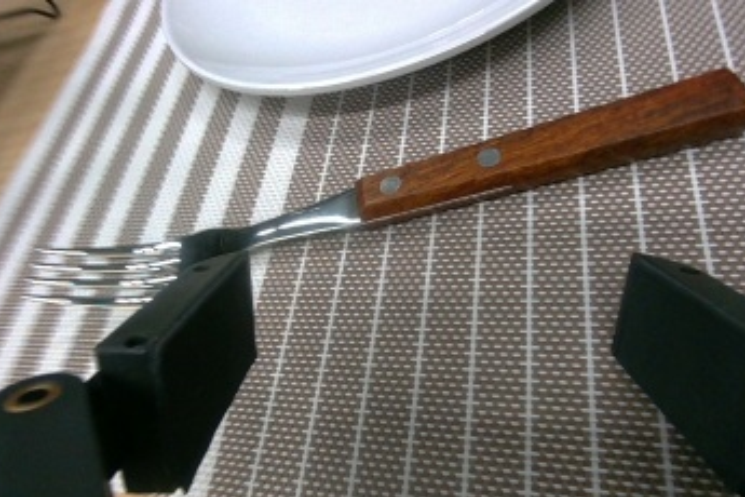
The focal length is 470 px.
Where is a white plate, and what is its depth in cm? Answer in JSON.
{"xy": [275, 48], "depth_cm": 18.1}
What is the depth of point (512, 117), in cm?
13.8
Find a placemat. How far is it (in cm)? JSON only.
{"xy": [441, 400], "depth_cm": 10.8}
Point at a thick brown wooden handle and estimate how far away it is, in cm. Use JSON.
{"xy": [698, 111], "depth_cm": 11.0}
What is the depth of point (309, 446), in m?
0.113
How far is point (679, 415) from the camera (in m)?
0.074
